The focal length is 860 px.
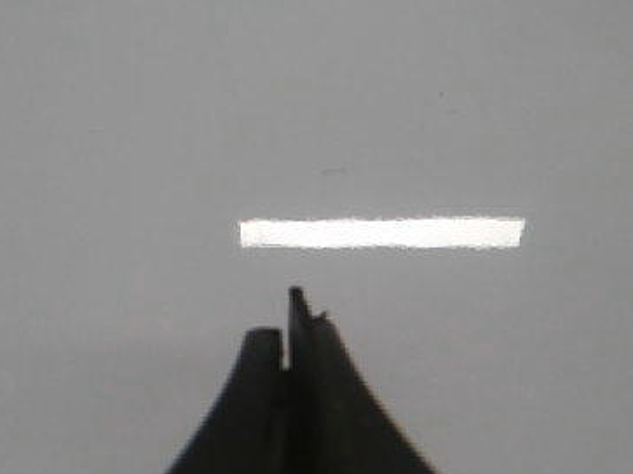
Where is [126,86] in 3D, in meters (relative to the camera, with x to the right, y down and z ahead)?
(-0.077, -0.061, 0.341)

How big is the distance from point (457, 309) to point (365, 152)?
0.070m

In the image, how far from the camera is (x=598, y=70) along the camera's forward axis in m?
0.342

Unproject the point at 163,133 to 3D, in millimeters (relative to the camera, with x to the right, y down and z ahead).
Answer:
(-62, -41, 340)

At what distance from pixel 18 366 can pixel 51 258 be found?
1.69 inches

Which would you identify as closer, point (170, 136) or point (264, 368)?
point (264, 368)

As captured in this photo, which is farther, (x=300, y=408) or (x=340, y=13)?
(x=340, y=13)

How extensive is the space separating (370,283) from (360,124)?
0.063 m

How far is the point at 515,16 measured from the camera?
343 mm

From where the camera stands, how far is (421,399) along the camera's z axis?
33.5 centimetres

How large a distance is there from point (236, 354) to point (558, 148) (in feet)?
0.489

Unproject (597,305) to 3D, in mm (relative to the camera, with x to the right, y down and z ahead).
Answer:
(106, 26, 337)

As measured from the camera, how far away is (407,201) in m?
0.339

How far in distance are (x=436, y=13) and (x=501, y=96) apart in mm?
43

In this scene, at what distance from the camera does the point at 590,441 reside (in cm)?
33.4

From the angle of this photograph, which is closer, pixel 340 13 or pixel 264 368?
pixel 264 368

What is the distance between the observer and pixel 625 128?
0.340 m

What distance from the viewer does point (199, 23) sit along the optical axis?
1.123 ft

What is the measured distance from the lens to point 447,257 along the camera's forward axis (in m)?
0.338

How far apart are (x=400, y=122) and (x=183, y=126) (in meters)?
0.087

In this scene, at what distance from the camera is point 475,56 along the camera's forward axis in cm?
34.2
